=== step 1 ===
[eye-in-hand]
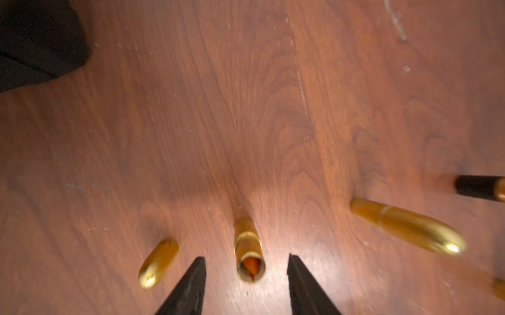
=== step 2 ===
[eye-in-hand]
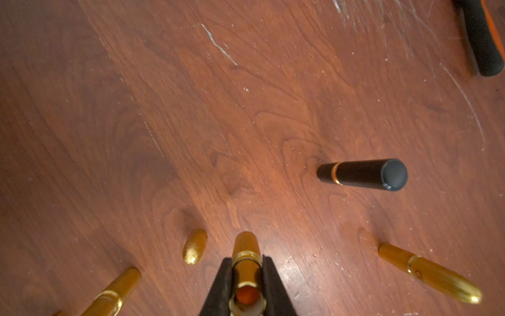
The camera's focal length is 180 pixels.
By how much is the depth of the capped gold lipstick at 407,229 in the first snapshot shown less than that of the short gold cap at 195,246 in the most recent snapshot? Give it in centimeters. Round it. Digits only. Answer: 3
